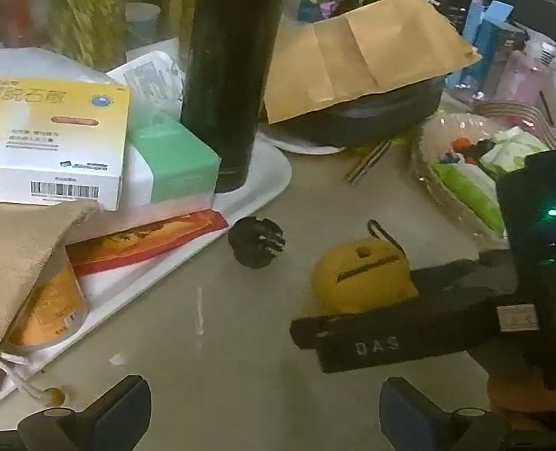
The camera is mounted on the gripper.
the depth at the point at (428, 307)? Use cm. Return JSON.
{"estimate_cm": 22.6}
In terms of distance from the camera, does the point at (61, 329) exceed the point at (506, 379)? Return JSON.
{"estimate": true}
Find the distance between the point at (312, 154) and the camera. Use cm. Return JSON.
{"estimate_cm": 49.8}
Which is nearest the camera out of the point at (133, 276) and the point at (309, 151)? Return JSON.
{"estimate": "point at (133, 276)"}
